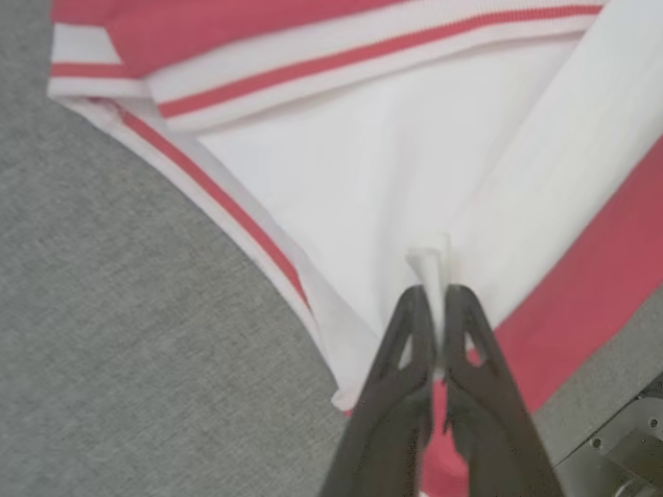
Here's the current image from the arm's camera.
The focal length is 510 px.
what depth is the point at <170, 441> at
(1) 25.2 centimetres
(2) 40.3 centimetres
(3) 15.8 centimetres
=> 3
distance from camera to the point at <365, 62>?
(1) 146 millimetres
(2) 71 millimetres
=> 1
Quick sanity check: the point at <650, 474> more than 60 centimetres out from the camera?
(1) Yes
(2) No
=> 2
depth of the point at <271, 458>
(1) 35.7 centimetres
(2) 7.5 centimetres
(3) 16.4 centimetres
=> 3
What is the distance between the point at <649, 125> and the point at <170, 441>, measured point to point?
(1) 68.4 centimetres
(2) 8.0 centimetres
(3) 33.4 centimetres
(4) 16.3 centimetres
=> 4
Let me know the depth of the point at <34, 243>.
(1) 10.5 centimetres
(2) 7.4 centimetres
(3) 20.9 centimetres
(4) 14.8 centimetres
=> 4
